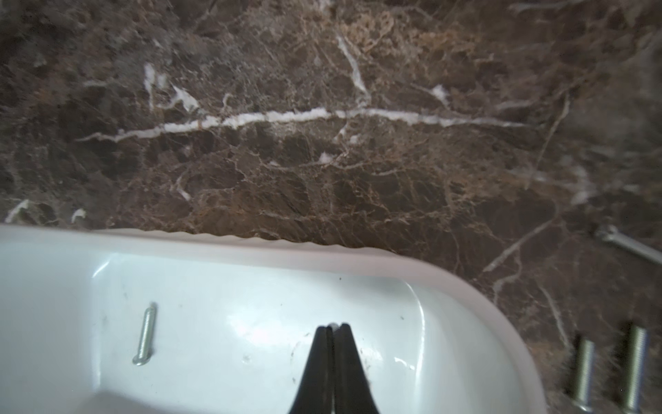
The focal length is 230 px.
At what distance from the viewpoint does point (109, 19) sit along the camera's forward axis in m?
0.151

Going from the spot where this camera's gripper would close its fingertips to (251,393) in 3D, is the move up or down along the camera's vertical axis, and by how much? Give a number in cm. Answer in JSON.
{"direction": "down", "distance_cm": 5.9}

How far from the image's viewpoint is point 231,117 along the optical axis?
14.4 centimetres

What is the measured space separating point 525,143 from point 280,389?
195 mm

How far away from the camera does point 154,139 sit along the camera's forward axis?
0.151 meters

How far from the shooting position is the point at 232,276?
0.145 meters

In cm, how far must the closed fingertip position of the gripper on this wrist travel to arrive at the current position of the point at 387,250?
6.0

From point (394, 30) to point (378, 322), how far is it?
0.509ft

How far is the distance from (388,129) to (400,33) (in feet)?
0.163

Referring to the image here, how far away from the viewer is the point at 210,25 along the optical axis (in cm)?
14.3

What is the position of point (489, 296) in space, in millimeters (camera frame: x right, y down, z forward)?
(90, 46, 131)

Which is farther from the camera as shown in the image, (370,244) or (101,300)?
(101,300)

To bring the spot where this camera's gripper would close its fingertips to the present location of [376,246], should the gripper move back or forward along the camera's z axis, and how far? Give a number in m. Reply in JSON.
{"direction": "forward", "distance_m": 0.042}

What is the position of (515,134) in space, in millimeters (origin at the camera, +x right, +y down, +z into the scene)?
(101, -37, 125)

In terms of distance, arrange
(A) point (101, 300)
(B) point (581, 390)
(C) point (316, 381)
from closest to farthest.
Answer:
(C) point (316, 381) < (B) point (581, 390) < (A) point (101, 300)

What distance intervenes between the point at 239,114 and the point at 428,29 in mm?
118

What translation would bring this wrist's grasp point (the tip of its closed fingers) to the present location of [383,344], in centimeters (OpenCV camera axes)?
(3.2, 2.3, 4.0)

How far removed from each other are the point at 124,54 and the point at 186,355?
18.7 cm

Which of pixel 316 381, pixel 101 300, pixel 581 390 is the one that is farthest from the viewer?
pixel 101 300

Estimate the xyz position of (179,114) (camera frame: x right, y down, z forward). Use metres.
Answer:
(-0.095, -0.056, 0.148)

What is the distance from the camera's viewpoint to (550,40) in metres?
0.122

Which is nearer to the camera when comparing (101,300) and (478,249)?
(478,249)

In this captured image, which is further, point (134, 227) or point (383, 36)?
point (134, 227)

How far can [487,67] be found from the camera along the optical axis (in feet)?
0.412

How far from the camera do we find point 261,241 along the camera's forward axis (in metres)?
0.145

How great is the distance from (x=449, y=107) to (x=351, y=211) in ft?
0.251

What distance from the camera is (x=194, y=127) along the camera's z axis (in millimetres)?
147
